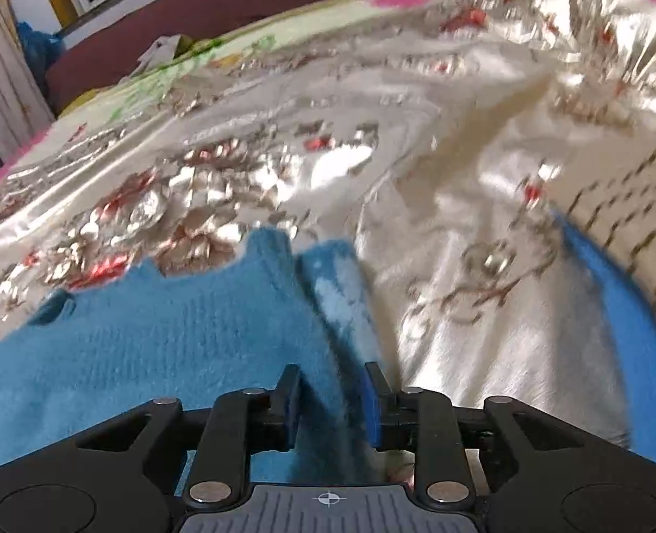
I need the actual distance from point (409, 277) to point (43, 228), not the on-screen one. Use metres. 0.531 metres
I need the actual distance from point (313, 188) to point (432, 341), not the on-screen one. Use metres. 0.178 metres
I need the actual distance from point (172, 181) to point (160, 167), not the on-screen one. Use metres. 0.062 metres
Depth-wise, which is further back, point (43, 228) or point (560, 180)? Point (43, 228)
